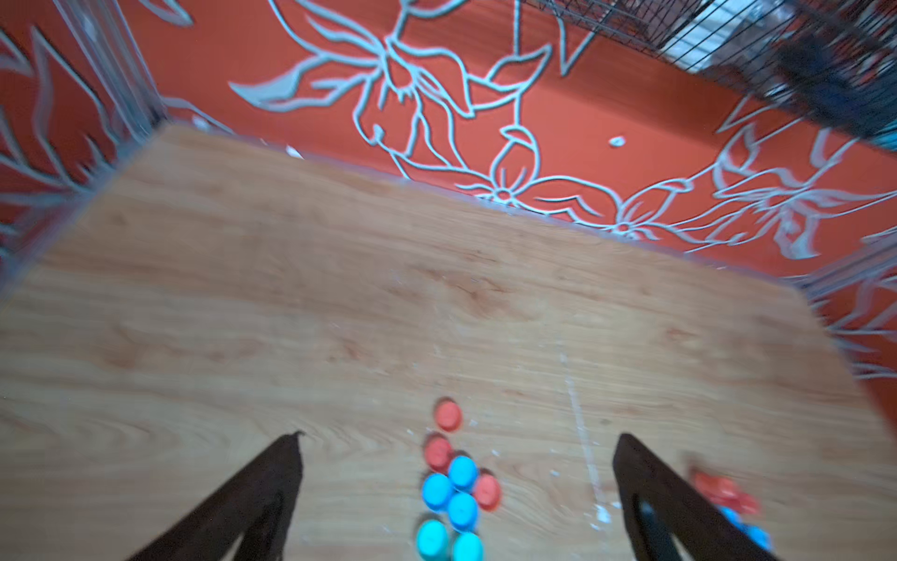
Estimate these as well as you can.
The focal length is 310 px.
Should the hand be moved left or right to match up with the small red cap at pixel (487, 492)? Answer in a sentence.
In this image, the small red cap at pixel (487, 492) sits on the gripper's right.
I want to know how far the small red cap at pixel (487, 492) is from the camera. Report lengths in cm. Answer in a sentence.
In camera coordinates, the small red cap at pixel (487, 492) has a depth of 28.8 centimeters.
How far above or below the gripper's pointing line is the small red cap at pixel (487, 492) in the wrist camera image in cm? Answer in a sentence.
The up/down offset of the small red cap at pixel (487, 492) from the tool axis, in the end effector's frame, is 21.1 centimeters down.
